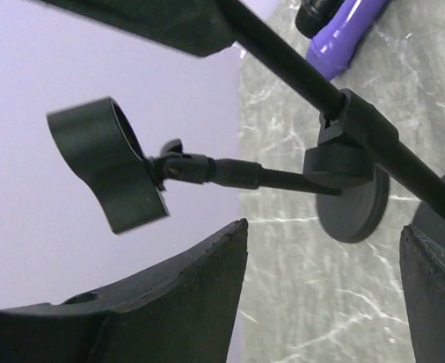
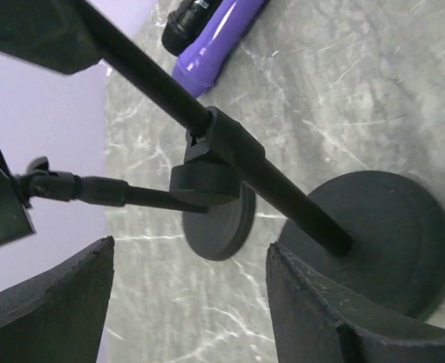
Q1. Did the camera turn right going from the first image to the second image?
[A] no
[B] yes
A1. [B]

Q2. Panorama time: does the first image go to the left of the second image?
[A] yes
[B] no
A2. [A]

